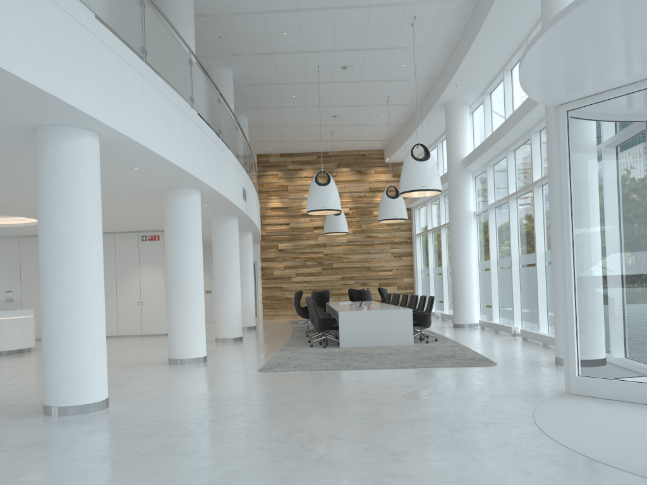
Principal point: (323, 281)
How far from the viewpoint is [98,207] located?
627 cm

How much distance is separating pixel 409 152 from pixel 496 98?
411 cm

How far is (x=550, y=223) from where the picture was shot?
27.0 feet

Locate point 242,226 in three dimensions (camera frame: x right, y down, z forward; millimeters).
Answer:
(-2342, -1597, 16286)

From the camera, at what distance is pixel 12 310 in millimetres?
12848

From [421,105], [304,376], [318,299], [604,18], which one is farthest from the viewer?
[318,299]

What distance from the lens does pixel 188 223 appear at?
32.1ft

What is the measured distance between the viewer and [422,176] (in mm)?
11153

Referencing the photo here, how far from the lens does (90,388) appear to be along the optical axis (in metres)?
6.05

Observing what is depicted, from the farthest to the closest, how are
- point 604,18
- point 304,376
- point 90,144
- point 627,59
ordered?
point 304,376 > point 90,144 > point 627,59 > point 604,18

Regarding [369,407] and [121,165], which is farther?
[121,165]

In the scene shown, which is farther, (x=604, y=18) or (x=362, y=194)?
(x=362, y=194)

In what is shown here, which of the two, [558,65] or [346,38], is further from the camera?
[346,38]

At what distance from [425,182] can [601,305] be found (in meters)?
5.85

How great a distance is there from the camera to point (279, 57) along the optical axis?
13.2 metres

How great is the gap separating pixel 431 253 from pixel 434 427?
1632 cm

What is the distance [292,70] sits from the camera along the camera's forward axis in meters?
14.0

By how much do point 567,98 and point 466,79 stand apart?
8.36m

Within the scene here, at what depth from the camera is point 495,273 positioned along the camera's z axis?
1442cm

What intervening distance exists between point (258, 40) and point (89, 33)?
7.13m

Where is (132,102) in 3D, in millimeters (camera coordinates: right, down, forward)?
(-2278, -2131, 6678)

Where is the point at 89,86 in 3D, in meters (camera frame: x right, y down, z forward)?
(-2.39, -1.98, 5.72)

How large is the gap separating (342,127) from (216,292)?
8.51 m
